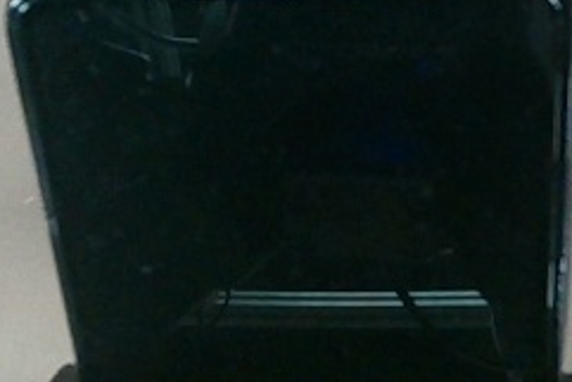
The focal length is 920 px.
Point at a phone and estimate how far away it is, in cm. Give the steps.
Pixel: (302, 153)
Endpoints: (66, 295), (564, 288)
Span in pixels = √((564 - 66)² + (295 - 288)²) = 498 px
True span ≈ 7.0 cm
Depth = focal length × true span / span in pixels = 920 × 7.0 / 498 = 12.9 cm
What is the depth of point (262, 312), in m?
0.13
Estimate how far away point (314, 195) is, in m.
0.12
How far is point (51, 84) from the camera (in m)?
0.12
